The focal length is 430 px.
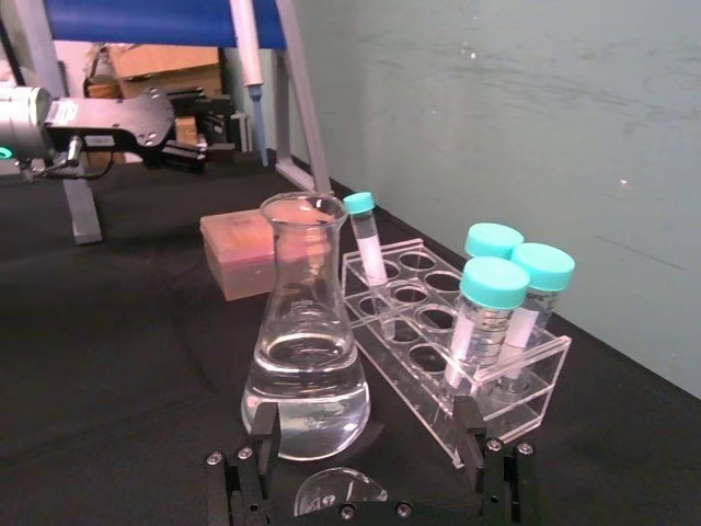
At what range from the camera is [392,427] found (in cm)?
28.4

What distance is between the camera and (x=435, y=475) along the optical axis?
256 millimetres

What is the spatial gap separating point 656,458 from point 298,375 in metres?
0.234

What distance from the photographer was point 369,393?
1.016 ft

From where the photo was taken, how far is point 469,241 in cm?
27.0

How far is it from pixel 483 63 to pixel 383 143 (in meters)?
0.327

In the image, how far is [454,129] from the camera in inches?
32.12

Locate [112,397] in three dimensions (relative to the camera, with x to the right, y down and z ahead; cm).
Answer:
(-16.4, 9.2, 29.6)

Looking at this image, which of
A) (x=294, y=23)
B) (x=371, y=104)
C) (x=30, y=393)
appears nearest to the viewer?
(x=30, y=393)

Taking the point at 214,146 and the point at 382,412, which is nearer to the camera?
the point at 382,412

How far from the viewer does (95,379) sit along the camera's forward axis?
1.013 feet

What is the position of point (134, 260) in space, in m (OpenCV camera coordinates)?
(-0.229, -0.004, 0.457)

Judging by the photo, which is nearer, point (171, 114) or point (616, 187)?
point (171, 114)

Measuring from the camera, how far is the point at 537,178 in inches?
27.11

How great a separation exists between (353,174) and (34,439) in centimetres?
98.2

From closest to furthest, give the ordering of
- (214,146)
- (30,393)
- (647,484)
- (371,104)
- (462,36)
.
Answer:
(647,484) < (30,393) < (214,146) < (462,36) < (371,104)

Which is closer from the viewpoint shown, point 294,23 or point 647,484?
point 647,484

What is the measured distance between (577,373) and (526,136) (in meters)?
0.466

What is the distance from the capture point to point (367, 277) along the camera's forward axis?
1.062ft

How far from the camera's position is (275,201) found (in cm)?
22.3

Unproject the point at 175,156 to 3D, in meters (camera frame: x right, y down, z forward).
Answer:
(-0.141, -0.088, 0.351)

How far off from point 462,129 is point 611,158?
11.06 inches

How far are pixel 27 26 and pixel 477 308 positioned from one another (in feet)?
1.636
